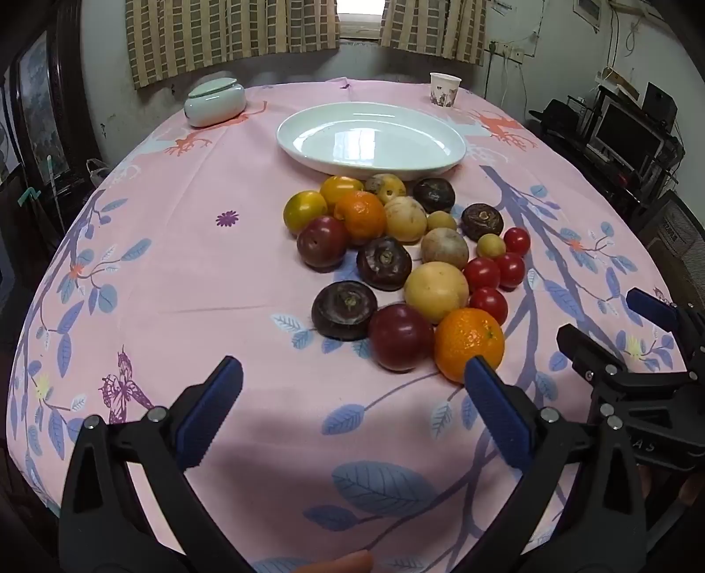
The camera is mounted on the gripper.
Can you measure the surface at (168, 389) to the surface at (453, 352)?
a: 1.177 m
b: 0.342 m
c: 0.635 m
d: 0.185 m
d: 0.185 m
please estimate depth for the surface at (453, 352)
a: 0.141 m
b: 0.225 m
a: 0.141 m
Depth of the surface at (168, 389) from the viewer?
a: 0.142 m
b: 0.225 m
a: 0.142 m
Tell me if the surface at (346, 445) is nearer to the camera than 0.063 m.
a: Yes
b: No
b: No
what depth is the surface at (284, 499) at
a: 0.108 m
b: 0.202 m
a: 0.108 m
